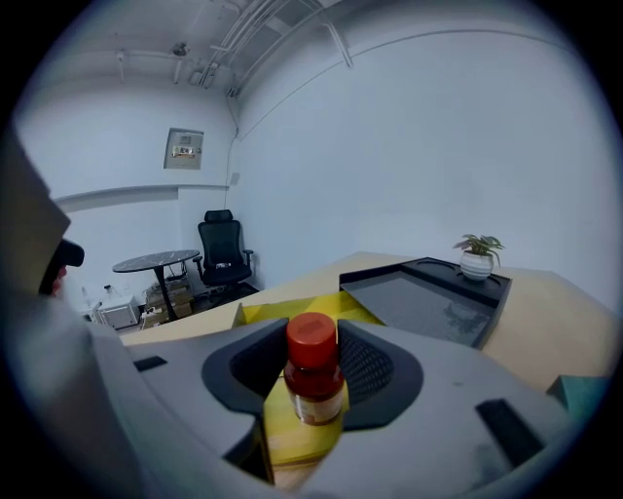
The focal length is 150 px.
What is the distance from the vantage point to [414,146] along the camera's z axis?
1.782ft

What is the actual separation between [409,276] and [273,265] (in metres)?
1.367

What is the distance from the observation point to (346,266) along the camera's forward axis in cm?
55.6

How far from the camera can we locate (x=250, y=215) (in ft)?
5.405

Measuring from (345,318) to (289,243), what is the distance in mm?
1047

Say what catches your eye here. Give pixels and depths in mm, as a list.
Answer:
- small bottle (314, 375): 82 mm

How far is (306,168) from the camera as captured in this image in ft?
3.290

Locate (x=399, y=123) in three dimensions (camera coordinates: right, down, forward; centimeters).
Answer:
(45.2, -63.4, 55.3)

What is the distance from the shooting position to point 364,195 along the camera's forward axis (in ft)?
2.506

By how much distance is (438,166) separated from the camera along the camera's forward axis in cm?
49.3

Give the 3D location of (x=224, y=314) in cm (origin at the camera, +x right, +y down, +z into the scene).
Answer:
(-18.2, 14.2, 26.3)

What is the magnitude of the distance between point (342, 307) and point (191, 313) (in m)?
1.942

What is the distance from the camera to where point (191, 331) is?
19.6 cm

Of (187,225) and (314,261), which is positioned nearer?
(314,261)

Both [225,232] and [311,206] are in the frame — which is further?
[225,232]

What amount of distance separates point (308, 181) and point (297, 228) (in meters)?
0.368

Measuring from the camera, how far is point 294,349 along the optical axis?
0.262 ft

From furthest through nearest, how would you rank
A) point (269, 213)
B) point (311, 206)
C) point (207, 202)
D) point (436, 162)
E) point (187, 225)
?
point (207, 202)
point (187, 225)
point (269, 213)
point (311, 206)
point (436, 162)
